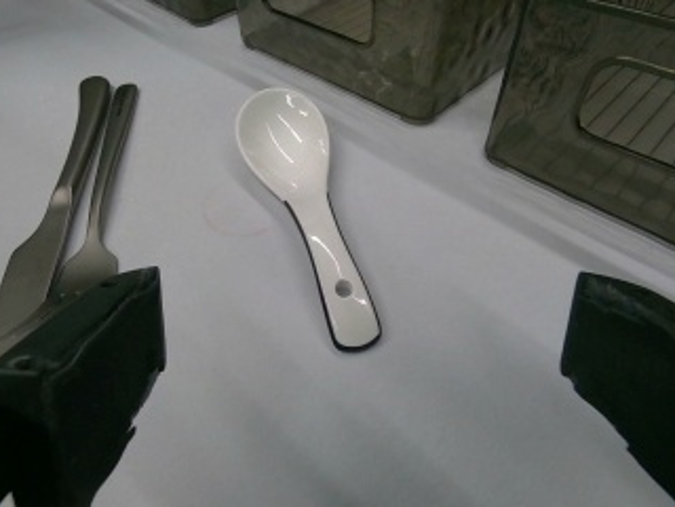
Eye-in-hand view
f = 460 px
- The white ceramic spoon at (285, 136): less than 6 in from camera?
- no
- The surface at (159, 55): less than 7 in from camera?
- no
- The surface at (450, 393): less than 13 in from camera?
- yes
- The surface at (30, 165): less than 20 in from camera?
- yes
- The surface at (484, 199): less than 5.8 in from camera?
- no
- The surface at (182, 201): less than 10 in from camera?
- yes
